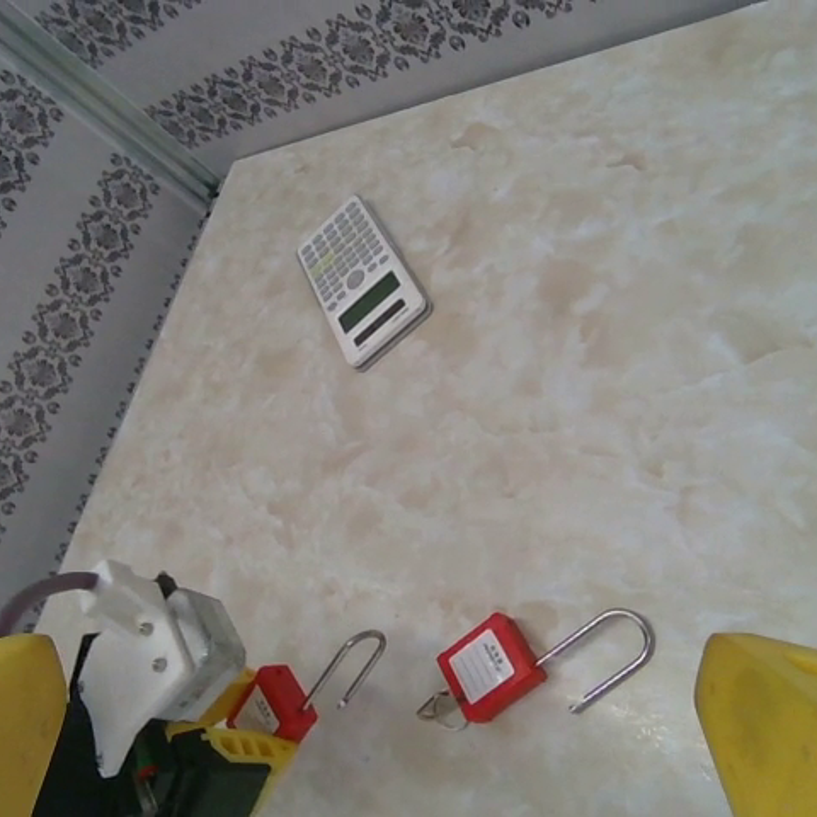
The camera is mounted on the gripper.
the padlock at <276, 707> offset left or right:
53 millimetres to the left.
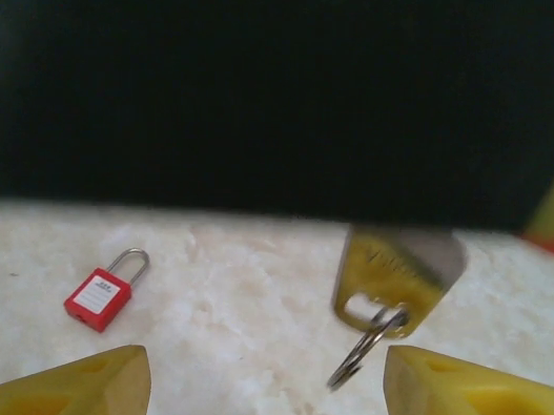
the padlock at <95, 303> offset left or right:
149 millimetres to the left.
